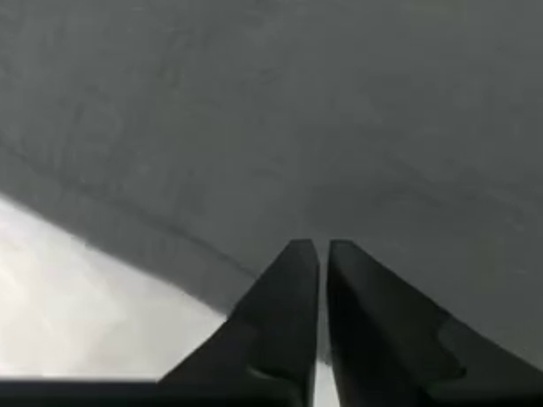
- distance from camera to the spot at pixel 315,103 (centimetres): 11
- distance from camera to the spot at pixel 184,239 (centimetres): 13
- distance from camera to the spot at pixel 377,188 (centimetres): 12
- distance from camera to the spot at pixel 119,13 (centimetres): 12
- distance from camera to the spot at pixel 156,271 (centimetres): 13
- distance from camera to the spot at pixel 375,68 (centimetres): 11
- the spot at pixel 503,126 distance to camera (centimetres): 11
